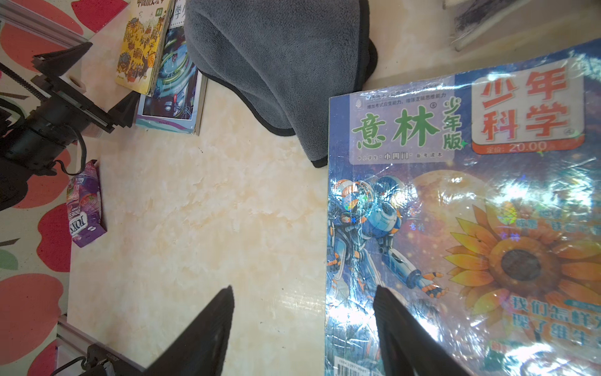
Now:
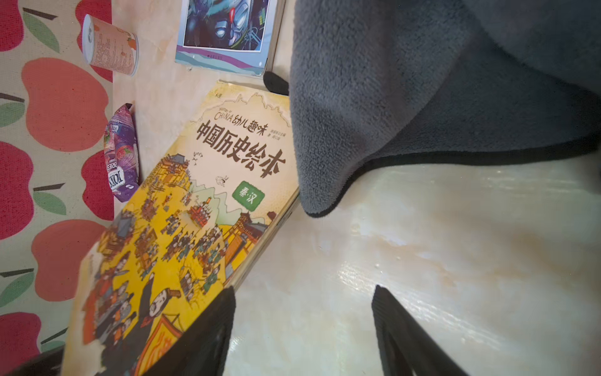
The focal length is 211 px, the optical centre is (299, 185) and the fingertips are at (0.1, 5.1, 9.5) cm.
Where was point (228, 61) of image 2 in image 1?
[172, 125]
